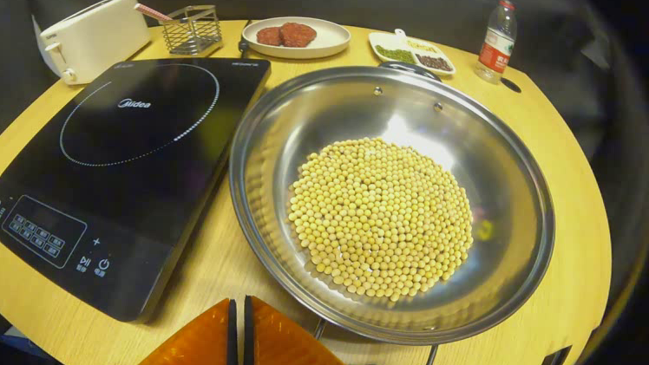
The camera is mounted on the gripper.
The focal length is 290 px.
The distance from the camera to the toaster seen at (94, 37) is 30.3cm.
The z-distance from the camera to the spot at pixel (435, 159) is 30.0cm.
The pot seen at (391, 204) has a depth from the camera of 25.6cm.
